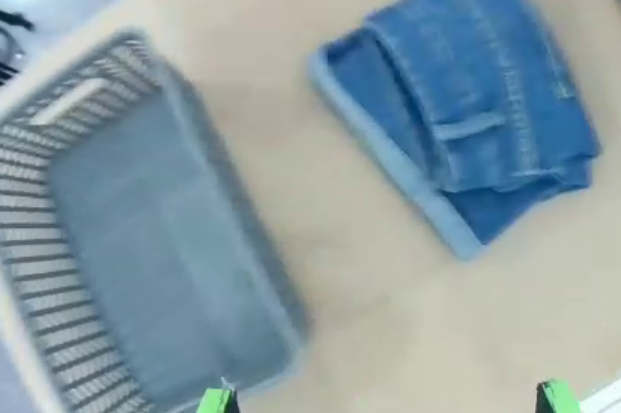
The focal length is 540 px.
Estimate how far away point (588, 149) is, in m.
0.451
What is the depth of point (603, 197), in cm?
49.9
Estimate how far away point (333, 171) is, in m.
0.509
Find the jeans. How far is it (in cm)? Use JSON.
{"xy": [466, 102], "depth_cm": 42.9}
